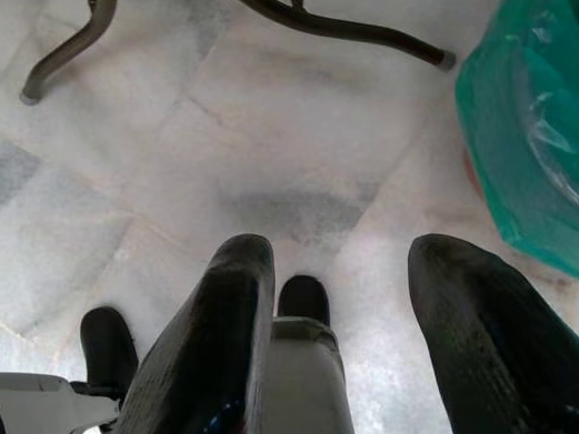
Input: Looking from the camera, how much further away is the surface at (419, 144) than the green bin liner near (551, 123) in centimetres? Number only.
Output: 27.9
